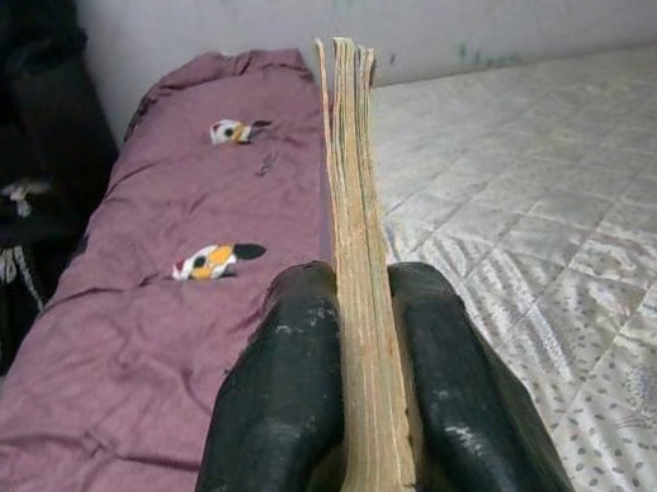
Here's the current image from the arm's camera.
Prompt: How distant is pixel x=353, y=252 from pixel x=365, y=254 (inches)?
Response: 0.1 in

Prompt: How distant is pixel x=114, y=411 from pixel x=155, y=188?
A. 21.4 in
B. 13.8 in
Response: A.

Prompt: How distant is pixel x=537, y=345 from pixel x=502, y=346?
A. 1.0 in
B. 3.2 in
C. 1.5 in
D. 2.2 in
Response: C.

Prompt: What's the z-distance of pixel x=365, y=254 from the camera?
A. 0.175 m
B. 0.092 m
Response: B.

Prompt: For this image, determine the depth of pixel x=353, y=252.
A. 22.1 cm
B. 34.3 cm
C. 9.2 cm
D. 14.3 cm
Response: C.

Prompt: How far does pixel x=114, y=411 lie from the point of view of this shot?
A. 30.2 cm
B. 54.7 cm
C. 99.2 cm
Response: B.

